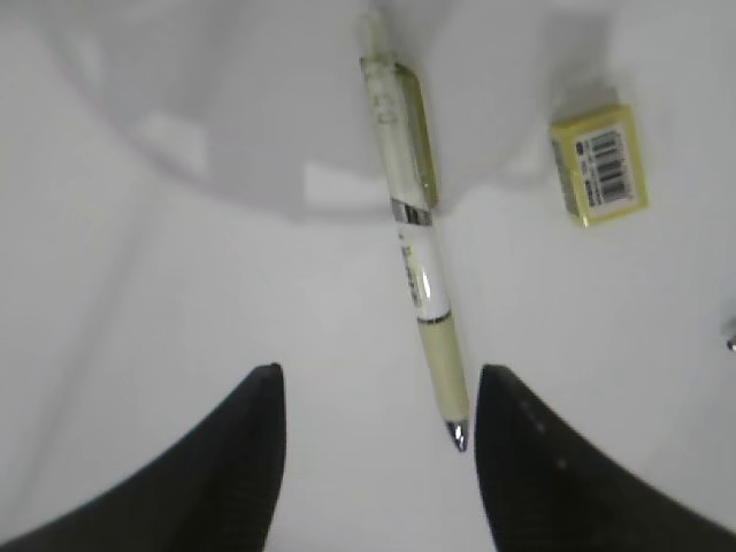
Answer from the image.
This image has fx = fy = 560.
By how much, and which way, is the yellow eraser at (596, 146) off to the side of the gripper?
0.063 m right to line up with the yellow eraser at (596, 146).

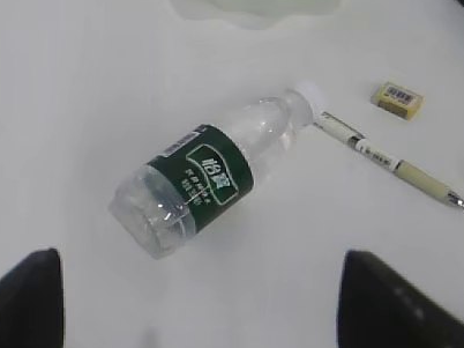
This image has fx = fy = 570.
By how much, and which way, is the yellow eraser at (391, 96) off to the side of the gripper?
0.162 m right to line up with the yellow eraser at (391, 96).

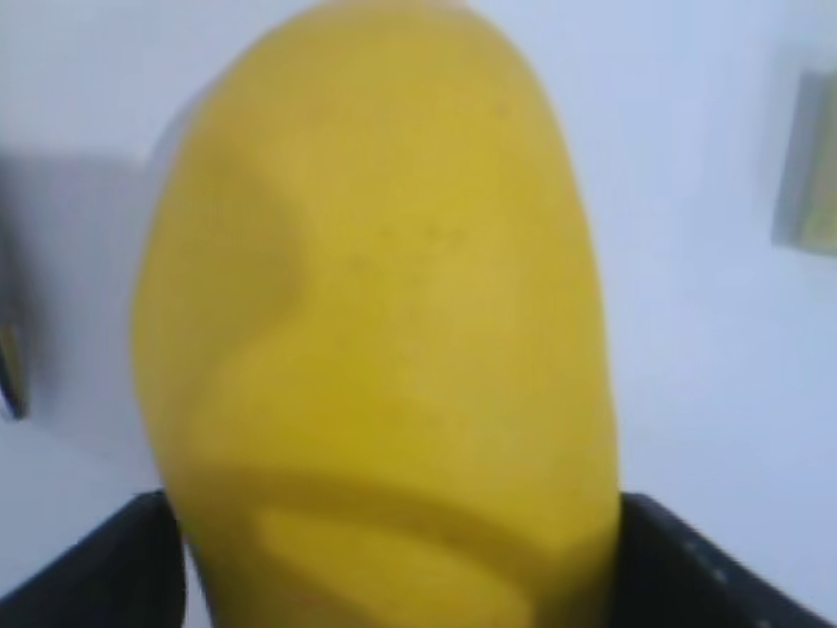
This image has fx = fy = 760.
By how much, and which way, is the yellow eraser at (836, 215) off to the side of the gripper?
0.073 m right to line up with the yellow eraser at (836, 215).

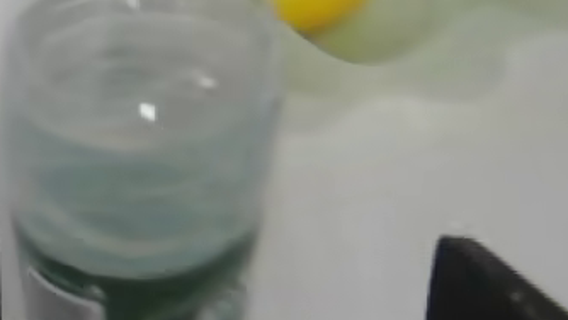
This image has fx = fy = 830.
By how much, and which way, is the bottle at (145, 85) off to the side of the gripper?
0.011 m left to line up with the bottle at (145, 85).

